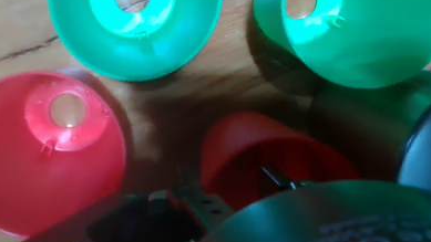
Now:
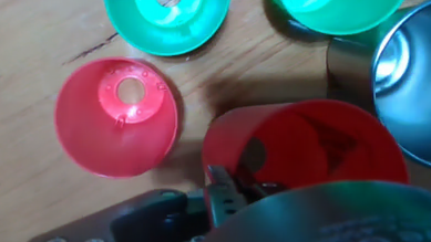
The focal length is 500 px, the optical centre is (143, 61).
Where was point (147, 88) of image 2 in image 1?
[89, 110]
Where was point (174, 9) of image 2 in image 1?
[136, 16]
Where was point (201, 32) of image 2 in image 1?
[167, 52]
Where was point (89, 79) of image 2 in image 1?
[12, 91]
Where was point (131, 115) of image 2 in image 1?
[63, 141]
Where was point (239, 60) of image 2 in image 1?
[208, 90]
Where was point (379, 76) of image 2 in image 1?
hidden
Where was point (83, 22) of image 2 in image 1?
[17, 15]
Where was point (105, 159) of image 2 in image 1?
[17, 204]
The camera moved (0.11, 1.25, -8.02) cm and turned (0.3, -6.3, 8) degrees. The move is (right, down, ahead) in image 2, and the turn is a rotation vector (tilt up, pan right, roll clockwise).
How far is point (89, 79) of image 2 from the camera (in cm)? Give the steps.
Same point in image 1: (12, 91)
Lens distortion: small
Corrected for the turn = (12, 91) rotated by (-0.3, 6.3, -8) degrees = (75, 107)
Disparity in y = 107 - 79 = 28 px
Pixels from centre = 107 - 61 = 46 px
Depth = (focal length * move down - pixels from centre * move ahead) / disparity = (500 * 1.25 - 46 * (-8.02)) / 28 = (625 - (-368.92)) / 28 = 993.92 / 28 = 35.5 cm
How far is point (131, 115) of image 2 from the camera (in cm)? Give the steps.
Same point in image 1: (63, 141)
Lens distortion: small
Corrected for the turn = (63, 141) rotated by (-0.3, 6.3, -8) degrees = (130, 149)
Disparity in y = 149 - 115 = 34 px
Pixels from centre = 149 - 61 = 88 px
Depth = (focal length * move down - pixels from centre * move ahead) / disparity = (500 * 1.25 - 88 * (-8.02)) / 34 = (625 - (-705.76)) / 34 = 1330.76 / 34 = 39.1 cm
